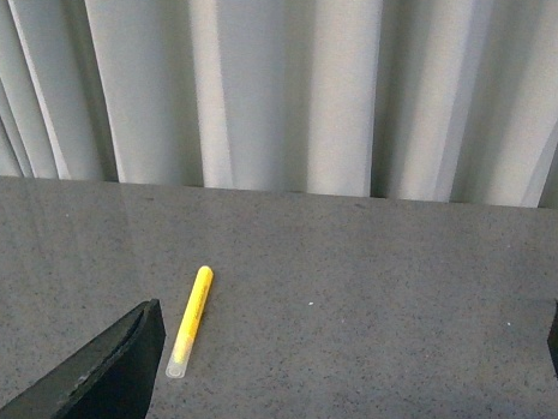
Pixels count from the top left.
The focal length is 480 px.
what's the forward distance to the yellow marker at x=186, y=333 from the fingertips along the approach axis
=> Looks like 23.7 centimetres.
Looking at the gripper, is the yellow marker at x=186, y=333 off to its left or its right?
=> The yellow marker at x=186, y=333? left.
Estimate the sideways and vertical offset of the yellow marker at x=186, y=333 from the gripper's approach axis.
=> Move 11.5 centimetres left and 22.7 centimetres down.
